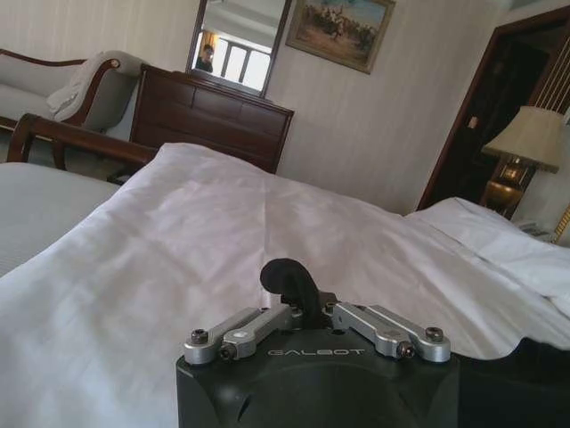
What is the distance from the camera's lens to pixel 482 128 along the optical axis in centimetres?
322.4

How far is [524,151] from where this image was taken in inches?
80.50

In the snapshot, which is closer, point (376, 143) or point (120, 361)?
point (120, 361)

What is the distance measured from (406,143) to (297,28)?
4.737ft

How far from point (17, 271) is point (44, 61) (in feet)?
10.38

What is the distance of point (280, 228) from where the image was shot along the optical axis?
0.74m

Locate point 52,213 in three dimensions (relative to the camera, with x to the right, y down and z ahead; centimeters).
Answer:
(-58.7, -1.2, 87.6)

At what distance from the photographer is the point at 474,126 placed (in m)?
3.23

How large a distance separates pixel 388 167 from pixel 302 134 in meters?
0.92

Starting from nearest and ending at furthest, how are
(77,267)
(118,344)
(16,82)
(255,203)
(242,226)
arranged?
(118,344) → (77,267) → (242,226) → (255,203) → (16,82)

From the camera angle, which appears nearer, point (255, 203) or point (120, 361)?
point (120, 361)

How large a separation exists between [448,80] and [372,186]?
1.19 m

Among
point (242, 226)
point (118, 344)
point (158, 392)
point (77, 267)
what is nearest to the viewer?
point (158, 392)

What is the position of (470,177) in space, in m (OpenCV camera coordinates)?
(1.727, -0.382, 3.302)

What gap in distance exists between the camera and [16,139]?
3.895ft

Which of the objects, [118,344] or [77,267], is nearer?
[118,344]

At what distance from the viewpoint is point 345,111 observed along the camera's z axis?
3.23 metres

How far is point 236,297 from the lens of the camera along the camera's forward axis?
44.4 cm

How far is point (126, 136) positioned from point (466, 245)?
267.0cm

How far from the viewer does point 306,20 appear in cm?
294.3

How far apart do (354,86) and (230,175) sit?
2.48 metres

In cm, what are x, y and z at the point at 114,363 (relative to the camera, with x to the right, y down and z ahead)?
(-14.6, 12.2, 29.5)

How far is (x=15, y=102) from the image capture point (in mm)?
2365
